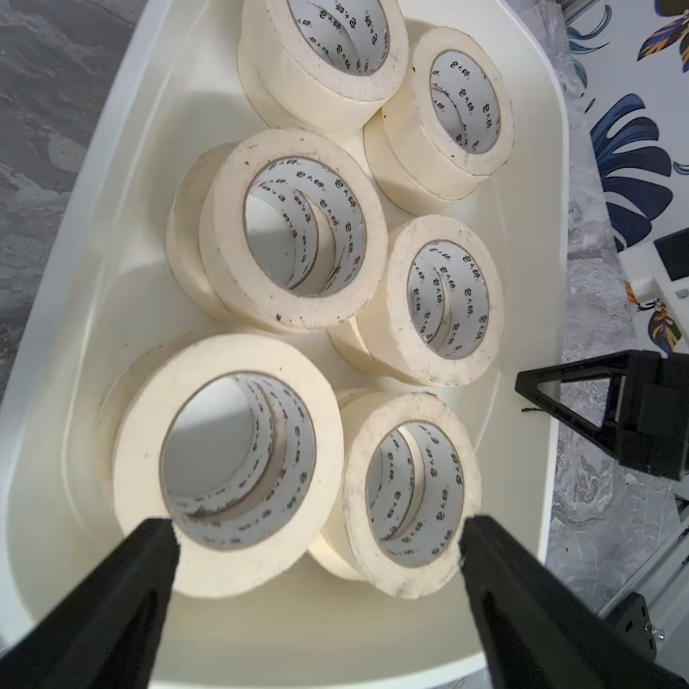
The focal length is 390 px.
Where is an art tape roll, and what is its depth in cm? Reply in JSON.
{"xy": [287, 170], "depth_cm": 21.0}
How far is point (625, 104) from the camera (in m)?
0.56
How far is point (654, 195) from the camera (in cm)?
55.3
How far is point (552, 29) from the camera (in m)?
0.53
